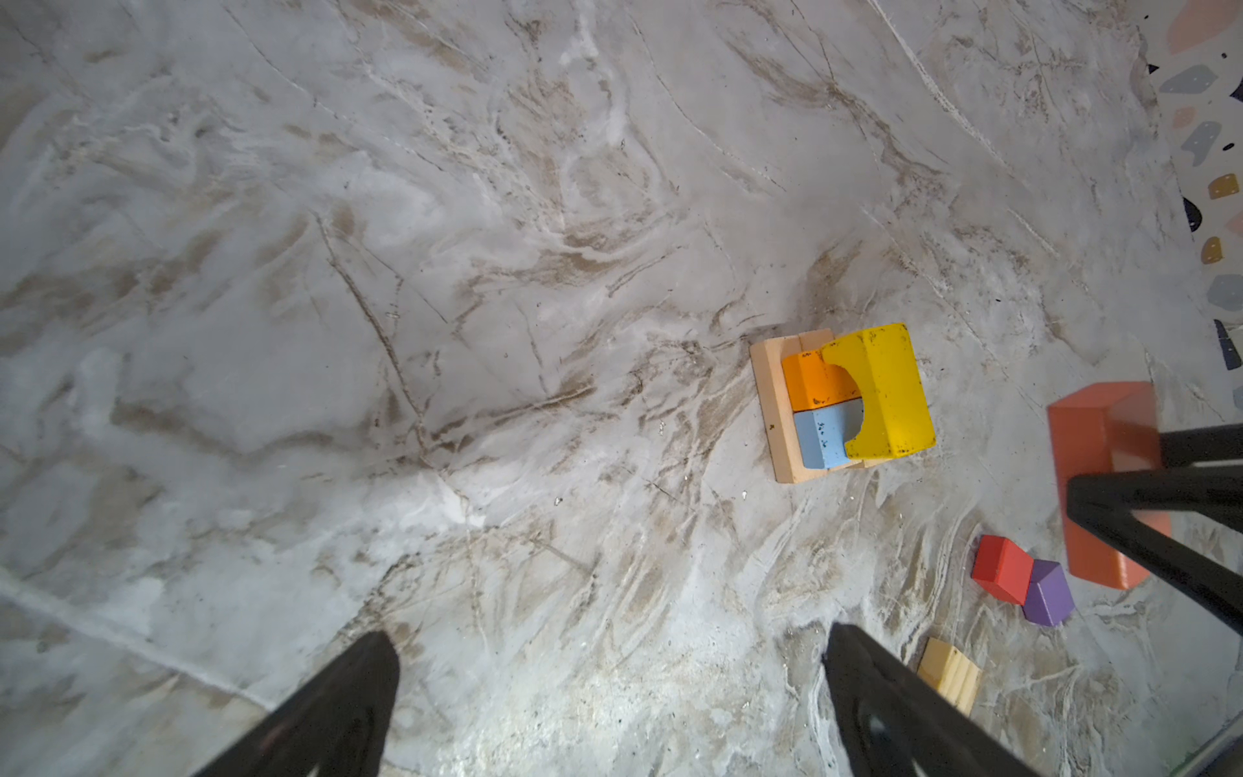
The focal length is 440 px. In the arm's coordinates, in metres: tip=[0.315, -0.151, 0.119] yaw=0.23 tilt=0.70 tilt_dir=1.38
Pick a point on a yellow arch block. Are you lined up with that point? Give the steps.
Yellow arch block: at (887, 390)
Spot straight below the gripper: (530, 570)
Error right in the image: about 0.153 m
Error up in the image: about 0.075 m
Image right, in the arm's axes = (cos(yaw), sin(yaw)) = (cos(0.23), sin(0.23)) = (0.974, 0.228)
Image up, in the arm's axes = (-sin(yaw), cos(yaw)) = (-0.228, 0.974)
Move = error right * image right + error up * image up = 0.153 * (0.974, 0.228) + 0.075 * (-0.228, 0.974) = (0.132, 0.108) m
New position = tip + move = (0.315, -0.151) + (0.132, 0.108) = (0.447, -0.043) m
Distance to move = sqrt(0.132^2 + 0.108^2) = 0.171 m
Lined up (within 0.02 m)? 0.171 >= 0.02, so no
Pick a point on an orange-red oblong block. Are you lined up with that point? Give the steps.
Orange-red oblong block: at (1102, 463)
Spot straight below the gripper: (530, 570)
Error right in the image: about 0.163 m
Error up in the image: about 0.041 m
Image right, in the arm's axes = (cos(yaw), sin(yaw)) = (cos(0.23), sin(0.23)) = (0.974, 0.228)
Image up, in the arm's axes = (-sin(yaw), cos(yaw)) = (-0.228, 0.974)
Move = error right * image right + error up * image up = 0.163 * (0.974, 0.228) + 0.041 * (-0.228, 0.974) = (0.149, 0.077) m
New position = tip + move = (0.315, -0.151) + (0.149, 0.077) = (0.464, -0.074) m
Distance to move = sqrt(0.149^2 + 0.077^2) = 0.168 m
Lined up (within 0.02 m)? 0.168 >= 0.02, so no
